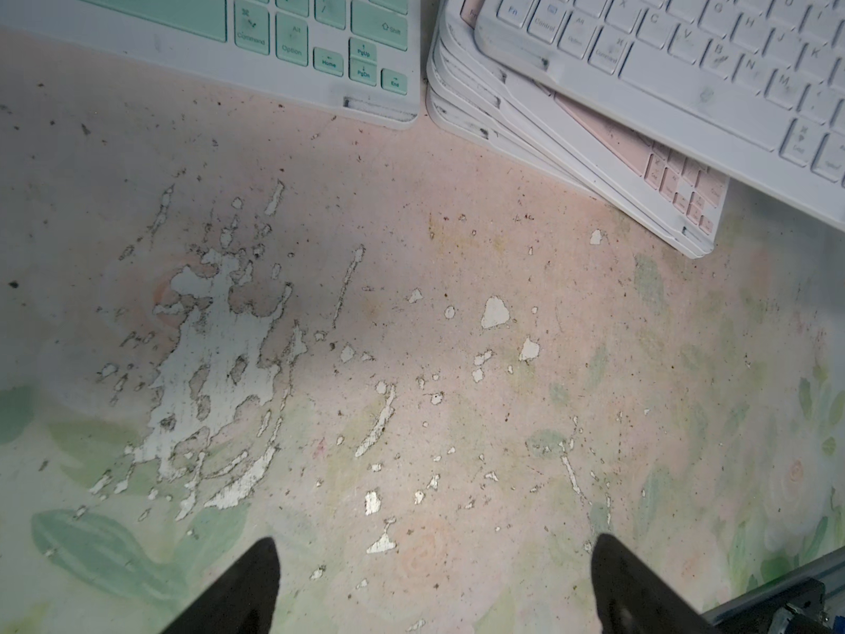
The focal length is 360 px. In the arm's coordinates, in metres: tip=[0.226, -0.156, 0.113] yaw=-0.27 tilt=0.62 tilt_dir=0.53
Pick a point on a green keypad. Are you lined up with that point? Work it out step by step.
Green keypad: at (289, 27)
Where the gripper would land if lowered vertically: (354, 425)
Gap right in the image ≈ -0.027 m
Gap up in the image ≈ 0.177 m
Image right, in the arm's axes = (cos(yaw), sin(yaw)) = (cos(-0.27), sin(-0.27)) = (0.964, -0.267)
Image up, in the arm's axes = (-sin(yaw), cos(yaw)) = (0.267, 0.964)
Move = gap right × image right + gap up × image up = -0.027 × (0.964, -0.267) + 0.177 × (0.267, 0.964) = (0.021, 0.178) m
Goal = tip + move = (0.226, -0.156) + (0.021, 0.178) = (0.247, 0.022) m
Length of the move = √(0.021² + 0.178²) = 0.179 m
Lined up (within 0.02 m)? 0.179 ≥ 0.02, so no
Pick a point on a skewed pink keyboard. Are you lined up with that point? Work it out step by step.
Skewed pink keyboard: at (691, 183)
Where the gripper would land if lowered vertically: (354, 425)
Gap right in the image ≈ 0.229 m
Gap up in the image ≈ 0.138 m
Image right, in the arm's axes = (cos(yaw), sin(yaw)) = (cos(-0.27), sin(-0.27)) = (0.964, -0.267)
Image up, in the arm's axes = (-sin(yaw), cos(yaw)) = (0.267, 0.964)
Move = gap right × image right + gap up × image up = 0.229 × (0.964, -0.267) + 0.138 × (0.267, 0.964) = (0.258, 0.072) m
Goal = tip + move = (0.226, -0.156) + (0.258, 0.072) = (0.484, -0.084) m
Length of the move = √(0.258² + 0.072²) = 0.268 m
Lined up (within 0.02 m)? 0.268 ≥ 0.02, so no
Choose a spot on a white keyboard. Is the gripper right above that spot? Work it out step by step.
White keyboard: at (803, 93)
Where the gripper would land if lowered vertically: (354, 425)
Gap right in the image ≈ 0.229 m
Gap up in the image ≈ 0.166 m
Image right, in the arm's axes = (cos(yaw), sin(yaw)) = (cos(-0.27), sin(-0.27)) = (0.964, -0.267)
Image up, in the arm's axes = (-sin(yaw), cos(yaw)) = (0.267, 0.964)
Move = gap right × image right + gap up × image up = 0.229 × (0.964, -0.267) + 0.166 × (0.267, 0.964) = (0.265, 0.099) m
Goal = tip + move = (0.226, -0.156) + (0.265, 0.099) = (0.491, -0.057) m
Length of the move = √(0.265² + 0.099²) = 0.283 m
Lined up (within 0.02 m)? 0.283 ≥ 0.02, so no
